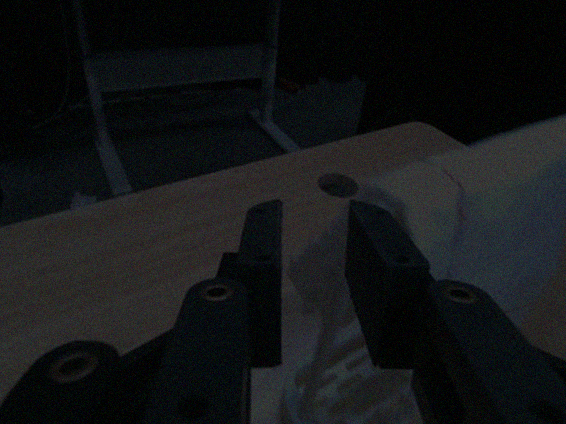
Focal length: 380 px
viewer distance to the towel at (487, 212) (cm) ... 15.0
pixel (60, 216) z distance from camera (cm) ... 37.5
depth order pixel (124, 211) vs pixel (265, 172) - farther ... pixel (265, 172)
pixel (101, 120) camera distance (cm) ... 149.8
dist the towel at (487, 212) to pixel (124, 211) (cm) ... 34.3
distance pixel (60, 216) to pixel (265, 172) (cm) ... 22.9
